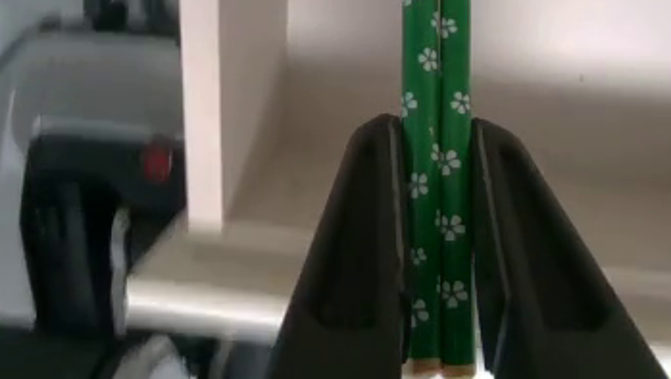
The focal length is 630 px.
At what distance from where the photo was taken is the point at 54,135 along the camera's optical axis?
0.68 meters

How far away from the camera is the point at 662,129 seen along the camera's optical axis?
41.8 centimetres

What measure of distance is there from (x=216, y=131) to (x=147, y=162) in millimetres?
372

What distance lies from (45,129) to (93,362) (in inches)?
12.74

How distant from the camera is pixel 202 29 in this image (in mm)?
322

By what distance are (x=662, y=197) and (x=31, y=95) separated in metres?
0.59

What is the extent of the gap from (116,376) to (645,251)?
34.8 cm

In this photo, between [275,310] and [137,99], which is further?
[137,99]

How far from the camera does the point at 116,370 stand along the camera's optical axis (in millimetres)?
439

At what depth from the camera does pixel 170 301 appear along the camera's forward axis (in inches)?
12.80

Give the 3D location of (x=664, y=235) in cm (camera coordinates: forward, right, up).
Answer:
(37.5, 20.4, -2.9)

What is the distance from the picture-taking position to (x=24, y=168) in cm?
69.3

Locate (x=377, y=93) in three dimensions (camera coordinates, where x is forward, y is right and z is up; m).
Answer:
(0.440, 0.031, 0.068)

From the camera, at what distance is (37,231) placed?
742 millimetres

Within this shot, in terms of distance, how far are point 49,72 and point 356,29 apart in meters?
0.37

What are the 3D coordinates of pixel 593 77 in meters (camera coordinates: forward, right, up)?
(0.414, 0.177, 0.077)

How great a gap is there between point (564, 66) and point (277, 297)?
0.814 feet

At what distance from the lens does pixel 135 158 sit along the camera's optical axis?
694mm

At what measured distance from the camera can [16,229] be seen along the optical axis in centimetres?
72.0
